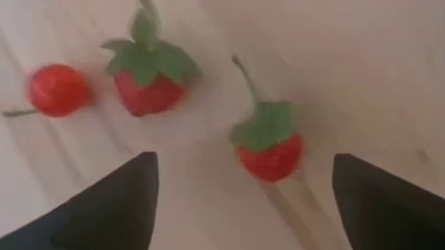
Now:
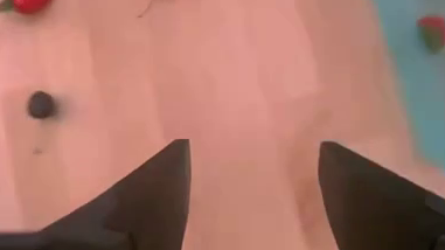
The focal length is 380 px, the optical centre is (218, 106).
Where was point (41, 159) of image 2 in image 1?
out of view
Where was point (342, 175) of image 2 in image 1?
on the gripper
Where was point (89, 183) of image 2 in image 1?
out of view
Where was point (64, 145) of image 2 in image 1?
out of view
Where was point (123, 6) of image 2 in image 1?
out of view
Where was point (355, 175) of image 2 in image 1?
on the gripper
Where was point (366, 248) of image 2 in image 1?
on the gripper
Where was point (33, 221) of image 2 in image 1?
out of view
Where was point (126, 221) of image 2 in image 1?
on the gripper
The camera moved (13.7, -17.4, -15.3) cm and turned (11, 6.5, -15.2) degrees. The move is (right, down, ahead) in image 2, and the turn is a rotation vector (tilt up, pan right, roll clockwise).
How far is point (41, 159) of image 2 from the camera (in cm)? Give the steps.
Same point in image 1: out of view, so can't triangulate
Estimated depth ≈ 33.5 cm
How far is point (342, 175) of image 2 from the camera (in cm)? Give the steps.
Same point in image 1: it moves with the camera, so can't triangulate
Estimated depth ≈ 8.7 cm
